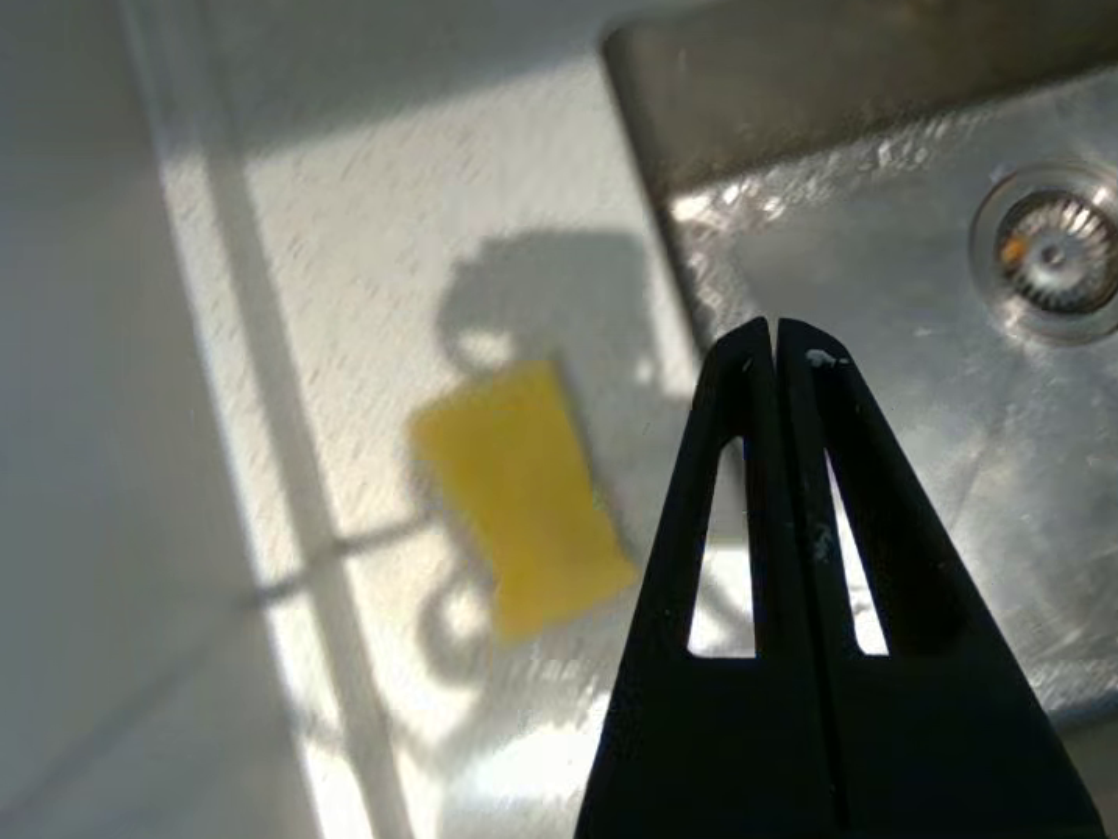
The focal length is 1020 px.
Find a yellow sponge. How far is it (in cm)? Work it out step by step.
Pixel: (495, 437)
Edge pixels: (474, 385), (576, 614)
Size in the image = √((576 - 474)² + (614 - 385)²) = 251 px
Actual size ≈ 9.6 cm
Distance from the camera = focal length × actual size / size in the image = 1020 × 9.6 / 251 = 39.0 cm
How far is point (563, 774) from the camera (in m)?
0.371
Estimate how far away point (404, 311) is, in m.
0.401
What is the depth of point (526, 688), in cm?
37.7
